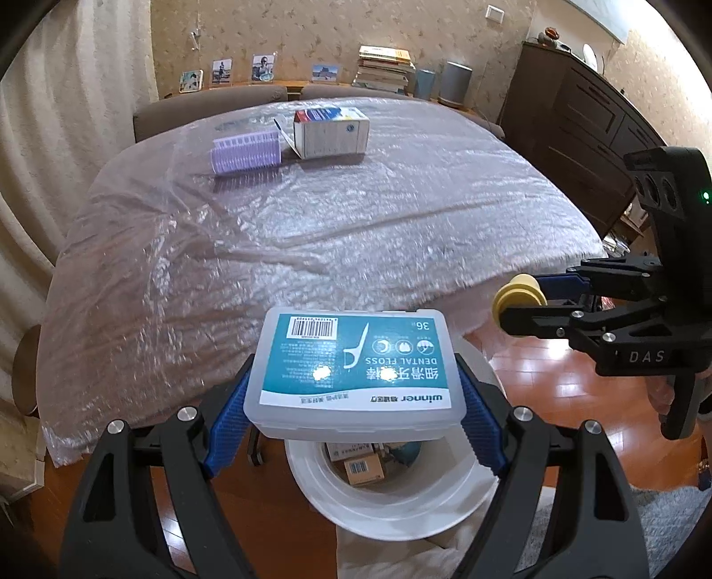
### The spot at (241, 81) further away than the spot at (216, 362)? True or false?
true

### The spot at (320, 479) further away than the spot at (382, 353)? True or false?
true

### The spot at (295, 75) further away than the spot at (395, 328)? True or false?
true

### Find the depth of the spot at (413, 321). Round it.
Somewhere near 11 centimetres.

